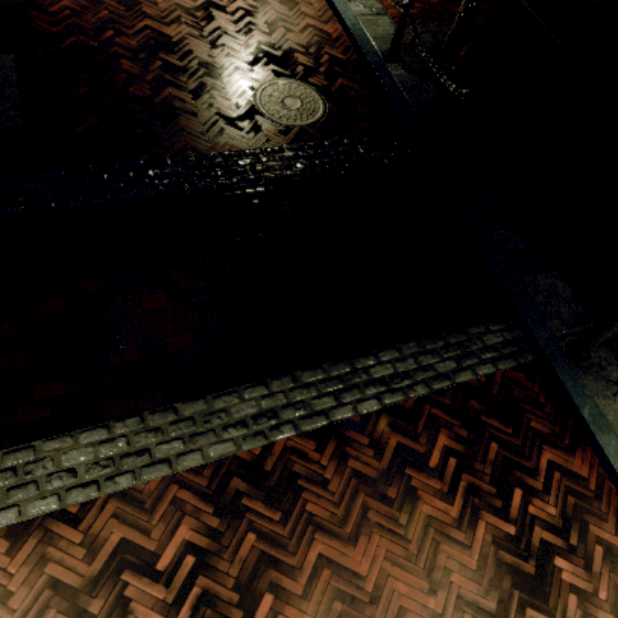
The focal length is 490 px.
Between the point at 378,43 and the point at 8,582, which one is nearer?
the point at 8,582

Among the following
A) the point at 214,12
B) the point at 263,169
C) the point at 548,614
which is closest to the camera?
the point at 548,614

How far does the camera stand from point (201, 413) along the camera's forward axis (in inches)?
177

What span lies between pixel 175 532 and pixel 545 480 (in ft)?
11.4

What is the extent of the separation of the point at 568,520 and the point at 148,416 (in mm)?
4062

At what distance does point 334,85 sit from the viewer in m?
7.39

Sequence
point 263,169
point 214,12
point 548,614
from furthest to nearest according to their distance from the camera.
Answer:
point 214,12, point 263,169, point 548,614

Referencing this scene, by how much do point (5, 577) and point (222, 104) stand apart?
19.0ft

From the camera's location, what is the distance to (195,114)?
6.61m

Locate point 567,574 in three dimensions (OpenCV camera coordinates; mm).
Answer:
(2349, 2417, 4131)

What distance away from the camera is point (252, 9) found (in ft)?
26.6

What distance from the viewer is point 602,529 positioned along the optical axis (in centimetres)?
439

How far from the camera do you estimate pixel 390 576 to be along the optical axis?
3.97m

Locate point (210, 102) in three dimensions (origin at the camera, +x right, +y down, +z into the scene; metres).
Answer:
(-1.29, -2.75, 6.78)

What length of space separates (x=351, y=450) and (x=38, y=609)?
2.68 meters

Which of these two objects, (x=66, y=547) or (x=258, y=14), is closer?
(x=66, y=547)

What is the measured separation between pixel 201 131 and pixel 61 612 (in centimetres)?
534

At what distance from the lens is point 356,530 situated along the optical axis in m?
4.13

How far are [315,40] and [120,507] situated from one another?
7246 mm

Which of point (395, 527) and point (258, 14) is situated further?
point (258, 14)

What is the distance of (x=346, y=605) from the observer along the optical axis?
3818 millimetres

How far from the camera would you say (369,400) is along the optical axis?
15.7ft

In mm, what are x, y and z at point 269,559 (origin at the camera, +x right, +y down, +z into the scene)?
(-310, 2070, 3933)
